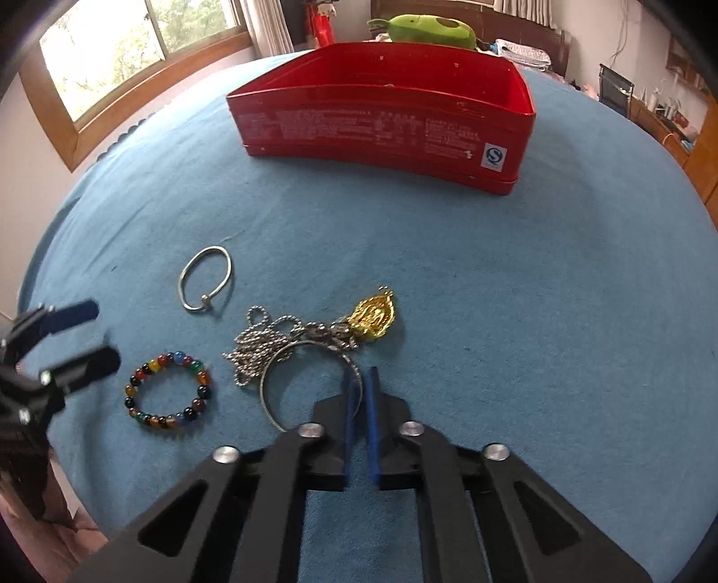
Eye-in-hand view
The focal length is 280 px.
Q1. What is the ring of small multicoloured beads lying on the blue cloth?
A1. It is a beaded bracelet.

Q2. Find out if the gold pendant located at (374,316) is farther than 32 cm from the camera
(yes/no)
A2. No.

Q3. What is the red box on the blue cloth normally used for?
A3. It is normally used for storing or holding things.

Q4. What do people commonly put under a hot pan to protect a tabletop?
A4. A trivet

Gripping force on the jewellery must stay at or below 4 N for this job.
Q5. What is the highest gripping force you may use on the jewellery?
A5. The highest gripping force I may use is 4 N.

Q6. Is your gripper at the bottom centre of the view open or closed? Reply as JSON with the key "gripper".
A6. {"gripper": "closed"}

